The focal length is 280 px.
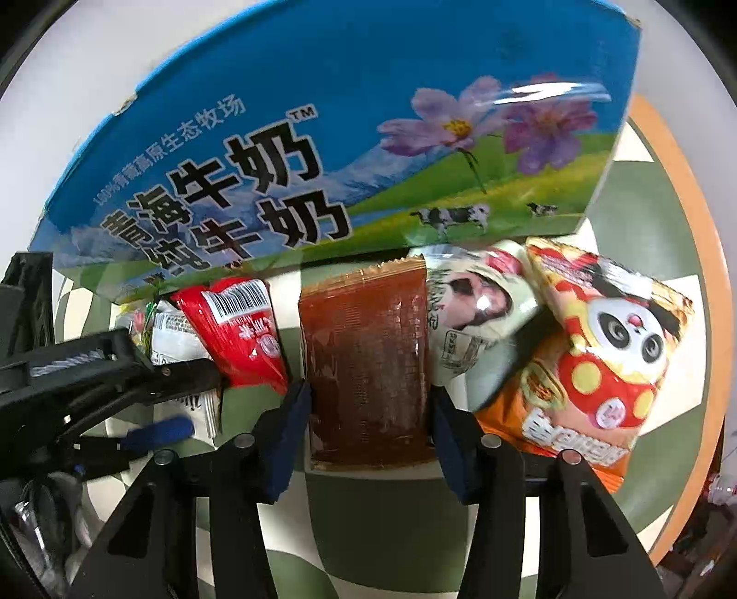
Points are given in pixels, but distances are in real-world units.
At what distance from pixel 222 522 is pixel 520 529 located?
0.222 feet

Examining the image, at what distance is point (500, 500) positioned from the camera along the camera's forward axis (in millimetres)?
53

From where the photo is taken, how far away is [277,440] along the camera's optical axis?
8.1cm

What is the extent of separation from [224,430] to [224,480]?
13.9 cm

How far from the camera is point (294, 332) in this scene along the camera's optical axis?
202mm

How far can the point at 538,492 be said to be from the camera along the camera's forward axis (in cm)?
6.3

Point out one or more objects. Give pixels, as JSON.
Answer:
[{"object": "pale green packet", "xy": [470, 314]}, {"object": "milk box", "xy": [323, 138]}, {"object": "candy bag", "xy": [180, 336]}, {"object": "brown packet", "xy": [363, 359]}, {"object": "panda bag", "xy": [613, 332]}, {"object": "orange bag", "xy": [566, 424]}]

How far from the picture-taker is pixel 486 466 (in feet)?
0.227

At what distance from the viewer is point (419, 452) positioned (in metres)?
0.111

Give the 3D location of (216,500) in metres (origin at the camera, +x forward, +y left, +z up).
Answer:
(0.052, 0.037, -0.047)

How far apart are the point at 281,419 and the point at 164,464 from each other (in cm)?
4.5

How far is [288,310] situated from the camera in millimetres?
207

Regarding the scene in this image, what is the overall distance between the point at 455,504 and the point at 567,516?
13.4 cm

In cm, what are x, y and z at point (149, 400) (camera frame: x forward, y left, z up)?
(13.4, 13.5, -5.6)

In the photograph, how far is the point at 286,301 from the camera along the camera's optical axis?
0.209 metres
